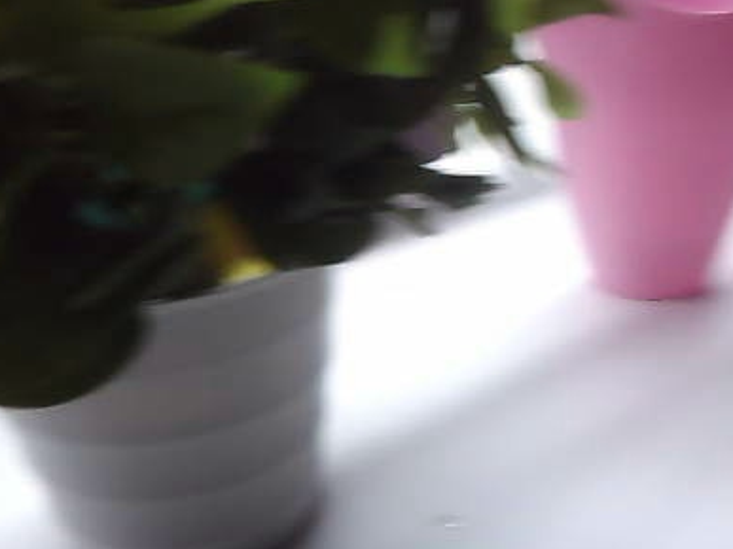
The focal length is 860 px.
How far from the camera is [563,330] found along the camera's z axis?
1.749 ft

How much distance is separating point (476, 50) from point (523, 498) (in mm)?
209

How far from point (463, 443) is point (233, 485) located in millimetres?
143

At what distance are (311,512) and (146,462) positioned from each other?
99 millimetres

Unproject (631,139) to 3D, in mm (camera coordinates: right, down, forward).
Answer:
(153, -77, 504)

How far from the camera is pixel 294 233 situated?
0.21 metres

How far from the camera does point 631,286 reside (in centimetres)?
56.4

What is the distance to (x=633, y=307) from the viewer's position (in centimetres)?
55.7

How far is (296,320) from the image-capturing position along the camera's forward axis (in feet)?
0.99

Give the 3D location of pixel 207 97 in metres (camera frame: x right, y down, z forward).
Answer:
(-0.031, -0.034, 0.170)

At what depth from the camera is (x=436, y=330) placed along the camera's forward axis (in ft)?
1.78

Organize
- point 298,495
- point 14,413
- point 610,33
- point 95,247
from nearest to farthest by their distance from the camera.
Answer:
point 95,247
point 14,413
point 298,495
point 610,33

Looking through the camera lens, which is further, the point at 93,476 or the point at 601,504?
the point at 601,504

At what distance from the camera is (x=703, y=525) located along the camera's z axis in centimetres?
35.0

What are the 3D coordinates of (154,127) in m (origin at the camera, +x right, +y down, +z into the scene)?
(-0.043, -0.029, 0.176)

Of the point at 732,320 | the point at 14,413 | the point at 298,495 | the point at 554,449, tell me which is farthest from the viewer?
the point at 732,320

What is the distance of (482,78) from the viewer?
0.26 metres

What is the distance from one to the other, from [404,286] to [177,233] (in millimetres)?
415

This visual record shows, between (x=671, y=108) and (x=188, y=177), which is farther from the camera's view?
(x=671, y=108)

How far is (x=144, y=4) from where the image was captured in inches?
6.96

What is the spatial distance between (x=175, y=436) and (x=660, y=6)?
1.101ft

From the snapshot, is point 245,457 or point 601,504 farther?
point 601,504

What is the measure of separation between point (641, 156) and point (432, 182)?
281 mm
